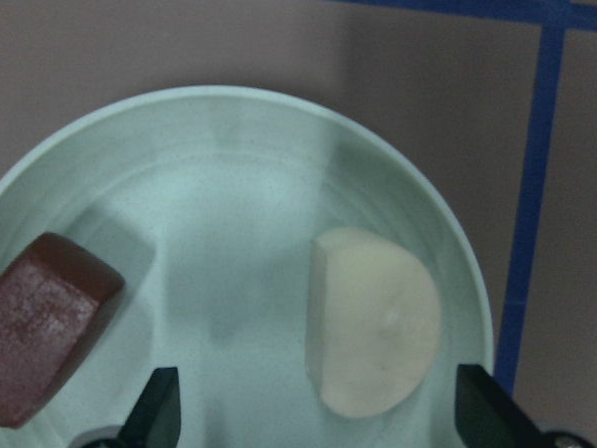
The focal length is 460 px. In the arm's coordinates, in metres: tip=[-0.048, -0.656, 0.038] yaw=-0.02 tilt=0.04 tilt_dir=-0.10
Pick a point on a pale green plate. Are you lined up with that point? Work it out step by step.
Pale green plate: pixel (201, 189)
Spot straight below the gripper: (314, 375)
Error right in the picture ≈ -0.040 m
Error up in the picture ≈ 0.064 m
Picture right, in the arm's axes = (cos(yaw), sin(yaw)) = (cos(-0.02), sin(-0.02)) = (1.000, -0.020)
Picture up, in the arm's axes = (-sin(yaw), cos(yaw)) = (0.020, 1.000)
Move = error right · picture right + error up · picture up = -0.040 · (1.000, -0.020) + 0.064 · (0.020, 1.000) = (-0.039, 0.065) m
Target = tip + move = (-0.048, -0.656) + (-0.039, 0.065) = (-0.087, -0.591) m
Length of the move = √((-0.039)² + 0.065²) = 0.076 m
Lined up (within 0.02 m)? 0.076 ≥ 0.02, so no
